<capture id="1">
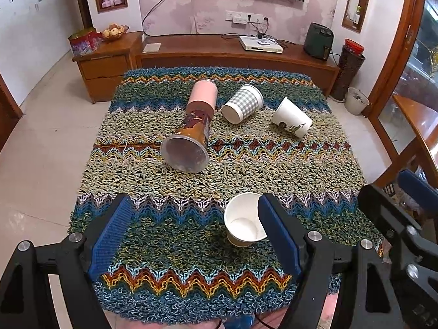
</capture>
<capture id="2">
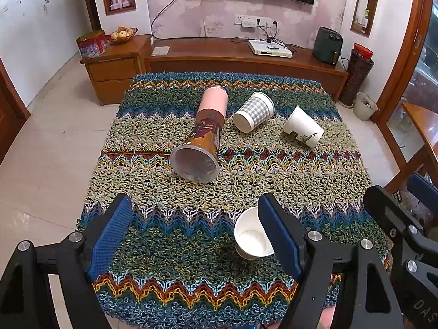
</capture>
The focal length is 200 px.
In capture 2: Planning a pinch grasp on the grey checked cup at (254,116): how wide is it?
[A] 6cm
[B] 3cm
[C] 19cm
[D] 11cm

A

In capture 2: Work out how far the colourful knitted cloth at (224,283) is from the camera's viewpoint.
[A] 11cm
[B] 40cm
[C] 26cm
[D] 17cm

C

